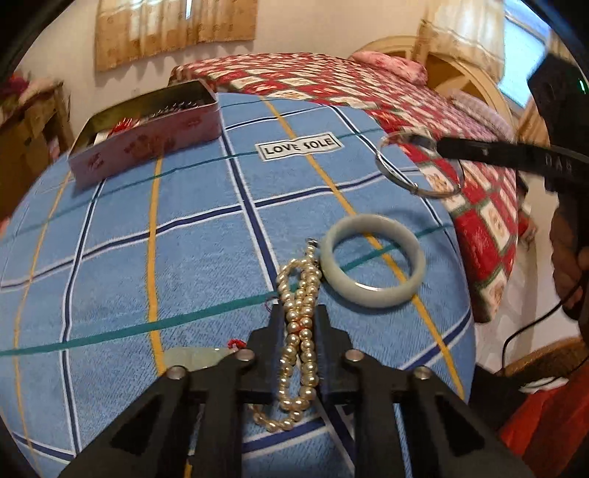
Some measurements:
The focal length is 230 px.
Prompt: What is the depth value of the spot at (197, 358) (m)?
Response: 0.102m

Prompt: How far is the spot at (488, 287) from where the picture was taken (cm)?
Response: 23.8cm

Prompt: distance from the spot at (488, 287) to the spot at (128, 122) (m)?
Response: 0.553m

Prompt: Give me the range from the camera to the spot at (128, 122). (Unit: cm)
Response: 20.2cm

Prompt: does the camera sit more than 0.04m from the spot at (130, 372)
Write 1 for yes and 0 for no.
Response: 1

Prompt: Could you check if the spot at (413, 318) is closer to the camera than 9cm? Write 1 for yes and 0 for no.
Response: 0

